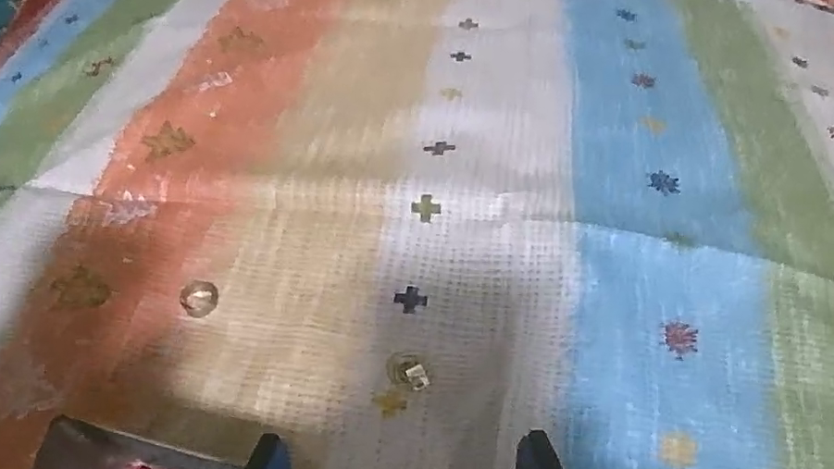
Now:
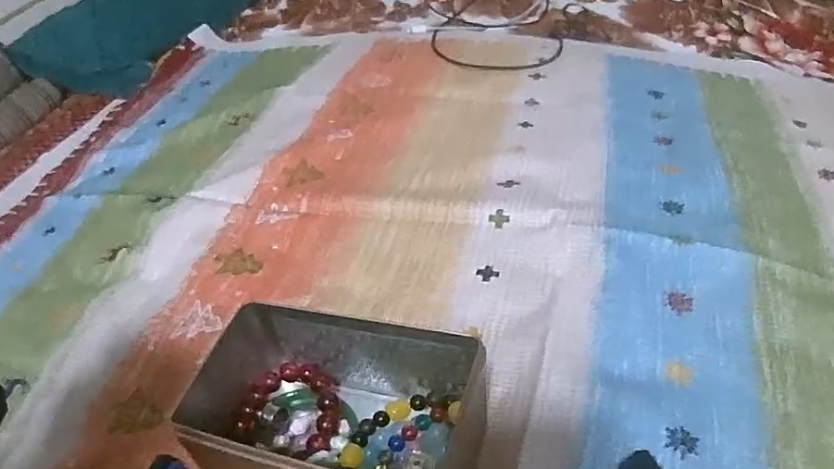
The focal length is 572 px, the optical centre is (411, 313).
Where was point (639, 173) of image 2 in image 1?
[614, 130]
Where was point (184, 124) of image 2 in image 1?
[40, 78]
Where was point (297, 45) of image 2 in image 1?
out of view
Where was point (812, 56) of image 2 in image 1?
out of view
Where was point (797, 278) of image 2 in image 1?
[824, 292]
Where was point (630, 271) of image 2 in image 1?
[614, 295]
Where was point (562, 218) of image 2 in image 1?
[517, 208]
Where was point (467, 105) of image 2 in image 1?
[384, 32]
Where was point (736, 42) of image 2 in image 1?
out of view
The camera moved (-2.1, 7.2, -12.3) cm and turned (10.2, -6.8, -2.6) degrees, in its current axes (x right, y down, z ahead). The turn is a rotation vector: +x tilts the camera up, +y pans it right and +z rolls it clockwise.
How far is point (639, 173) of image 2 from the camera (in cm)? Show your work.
Same point in image 1: (614, 130)
Lens distortion: too large to triangulate
Depth ≈ 47.2 cm
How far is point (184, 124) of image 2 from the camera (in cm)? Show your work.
Same point in image 1: (40, 78)
Lens distortion: too large to triangulate
Depth ≈ 64.1 cm
